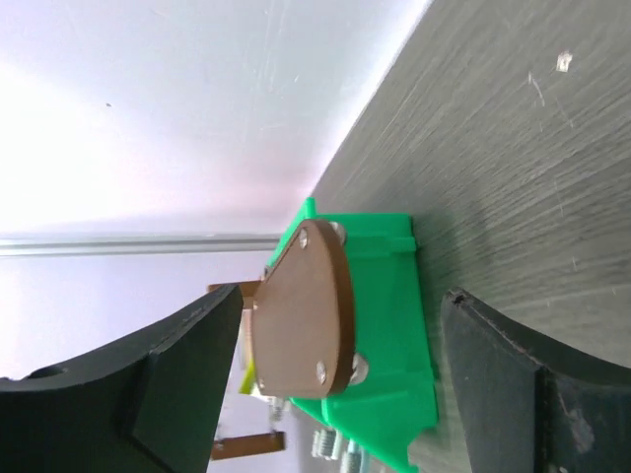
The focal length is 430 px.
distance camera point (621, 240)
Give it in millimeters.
I'd estimate 146 mm.

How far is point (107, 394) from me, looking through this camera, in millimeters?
It's 69 mm away.

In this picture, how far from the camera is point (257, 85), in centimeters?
Maybe 39.9 cm.

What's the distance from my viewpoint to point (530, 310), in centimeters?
Depth: 19.1 cm.

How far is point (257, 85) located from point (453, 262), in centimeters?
My estimate is 25.1 cm.

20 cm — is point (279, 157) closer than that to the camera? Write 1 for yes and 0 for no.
0

